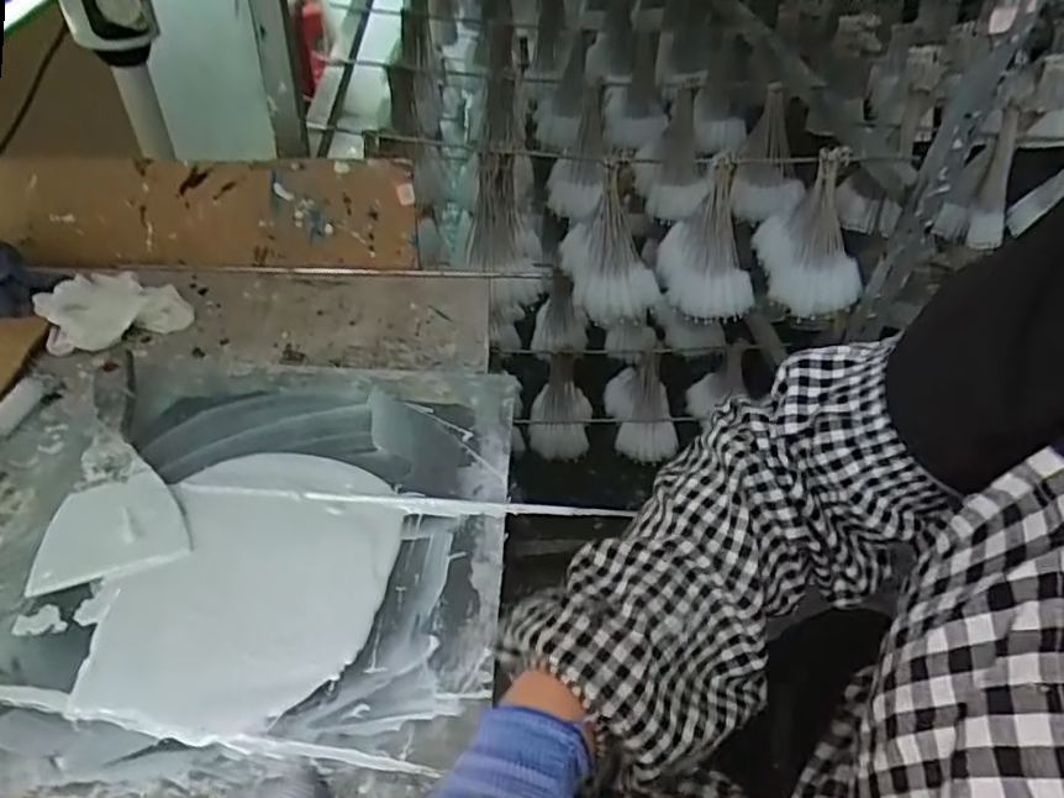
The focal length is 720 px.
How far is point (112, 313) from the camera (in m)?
0.65
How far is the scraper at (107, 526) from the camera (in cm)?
48.9
